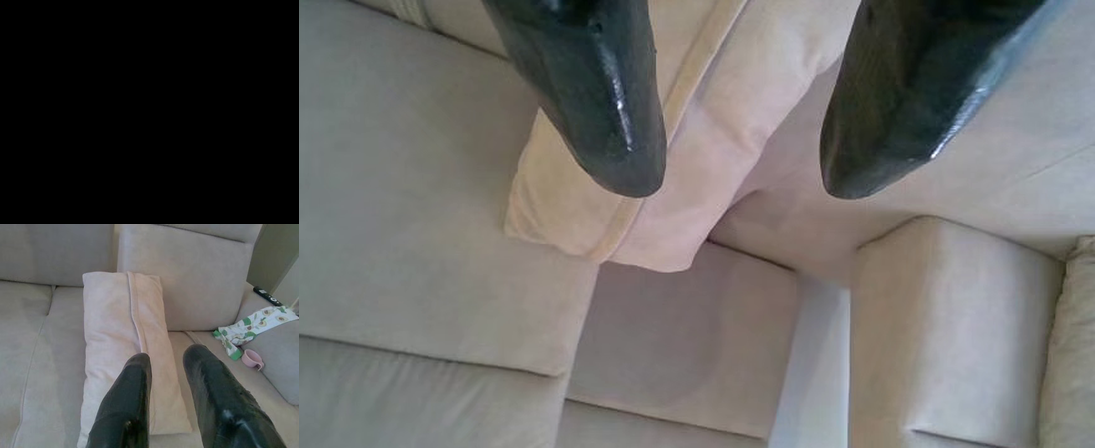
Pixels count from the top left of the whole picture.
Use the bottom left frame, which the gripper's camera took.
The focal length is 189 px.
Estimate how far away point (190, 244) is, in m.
0.72
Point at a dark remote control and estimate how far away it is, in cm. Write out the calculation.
Location: (267, 295)
Opposite edges: (254, 287), (281, 305)
Size in pixels = sqrt((281 - 254)^2 + (305 - 287)^2) = 32 px
Physical size: about 16.1 cm
Depth = focal length * physical size / size in pixels = 189 * 16.1 / 32 = 95.1 cm
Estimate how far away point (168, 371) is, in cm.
51.8
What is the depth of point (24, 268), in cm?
86.9
